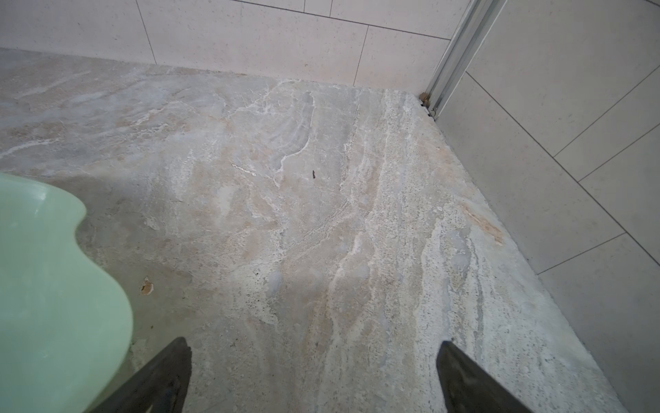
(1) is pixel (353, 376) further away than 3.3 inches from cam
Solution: yes
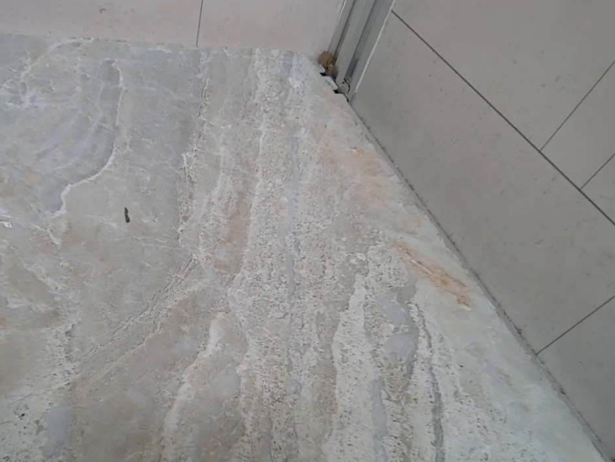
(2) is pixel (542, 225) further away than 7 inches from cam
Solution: yes
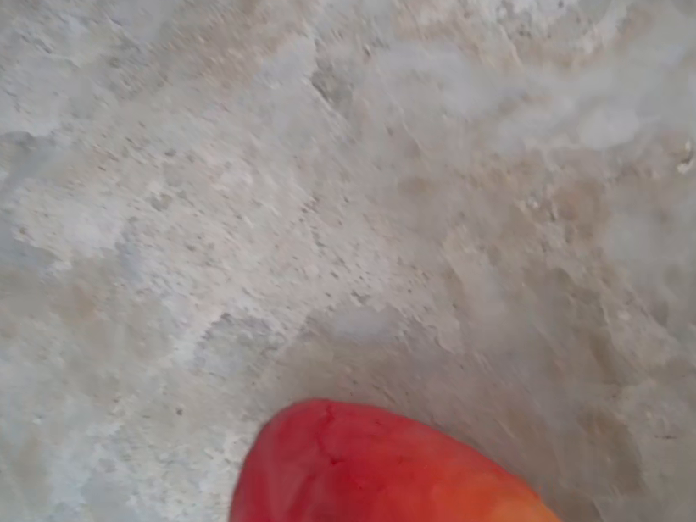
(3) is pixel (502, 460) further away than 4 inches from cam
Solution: yes
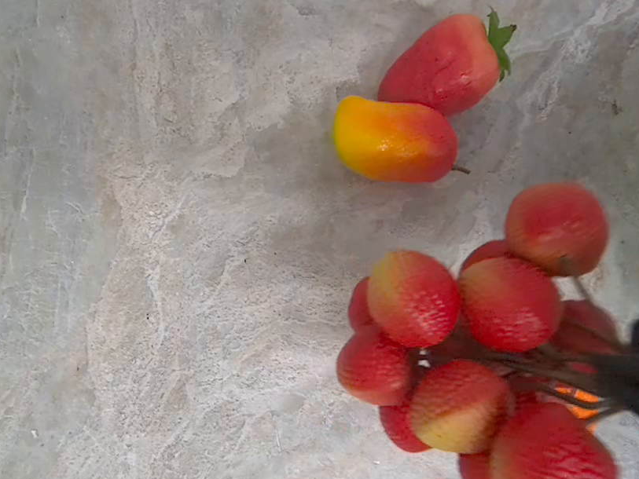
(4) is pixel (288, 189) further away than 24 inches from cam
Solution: no
